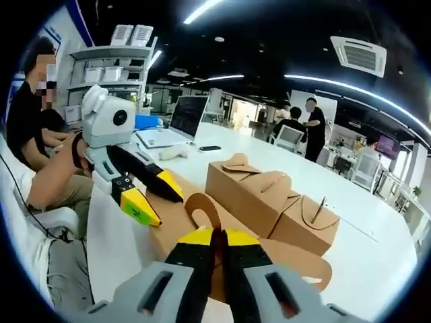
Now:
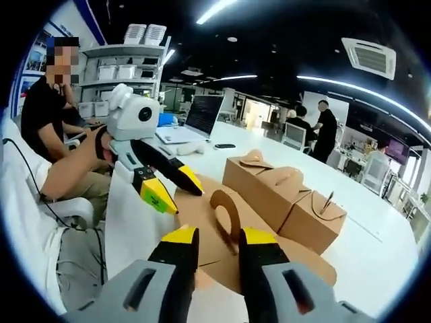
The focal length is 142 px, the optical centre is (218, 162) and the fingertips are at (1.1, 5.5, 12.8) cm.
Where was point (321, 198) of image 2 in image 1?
[312, 205]
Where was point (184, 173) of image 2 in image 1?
[163, 179]
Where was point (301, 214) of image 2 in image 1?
[290, 224]
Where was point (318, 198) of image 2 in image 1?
[309, 204]
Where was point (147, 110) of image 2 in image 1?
[122, 113]
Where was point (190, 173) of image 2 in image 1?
[169, 179]
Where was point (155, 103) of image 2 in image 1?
[131, 105]
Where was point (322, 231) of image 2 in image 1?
[314, 241]
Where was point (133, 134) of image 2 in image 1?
[108, 140]
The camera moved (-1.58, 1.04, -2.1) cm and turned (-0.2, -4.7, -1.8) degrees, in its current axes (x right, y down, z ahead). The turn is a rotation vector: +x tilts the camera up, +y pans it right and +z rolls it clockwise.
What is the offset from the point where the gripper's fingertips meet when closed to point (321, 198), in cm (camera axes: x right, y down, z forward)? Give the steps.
In image 1: (312, 205)
Lens distortion: too large to triangulate
Estimated depth ≈ 20.8 cm
Right of the camera ≈ 19.2 cm
Down from the camera ≈ 6.8 cm
From the fingertips = (right, down, depth) − fingertips = (19.2, 6.8, 20.8) − (1.1, 5.5, 12.8) = (18.1, 1.3, 8.0) cm
Would the fingertips close on that exact spot? no
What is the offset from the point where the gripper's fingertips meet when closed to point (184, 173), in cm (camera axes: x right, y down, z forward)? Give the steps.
In image 1: (163, 179)
Lens distortion: too large to triangulate
Estimated depth ≈ 19.3 cm
Right of the camera ≈ -4.8 cm
Down from the camera ≈ 1.5 cm
From the fingertips = (right, down, depth) − fingertips = (-4.8, 1.5, 19.3) − (1.1, 5.5, 12.8) = (-5.9, -4.0, 6.5) cm
Would the fingertips close on that exact spot? no
